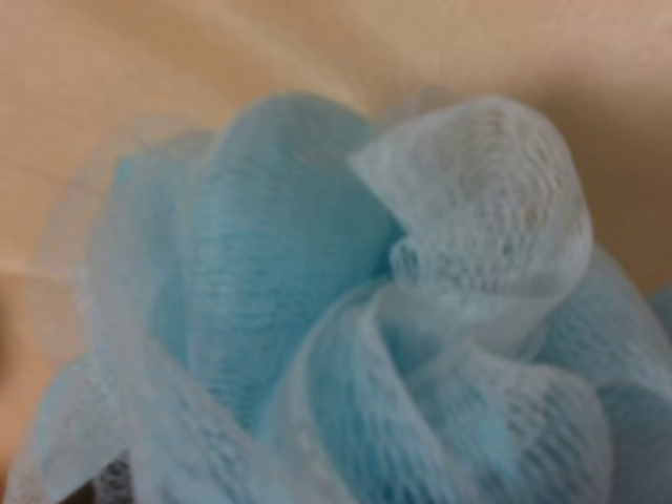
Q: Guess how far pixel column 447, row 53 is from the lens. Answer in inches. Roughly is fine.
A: about 6 inches
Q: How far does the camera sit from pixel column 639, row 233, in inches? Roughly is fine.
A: about 7 inches
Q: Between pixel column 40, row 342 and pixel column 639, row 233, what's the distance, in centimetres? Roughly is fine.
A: about 18 centimetres
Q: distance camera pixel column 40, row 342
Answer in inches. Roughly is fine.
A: about 8 inches
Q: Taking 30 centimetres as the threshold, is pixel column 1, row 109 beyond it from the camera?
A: no
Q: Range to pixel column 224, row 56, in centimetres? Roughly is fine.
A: about 16 centimetres
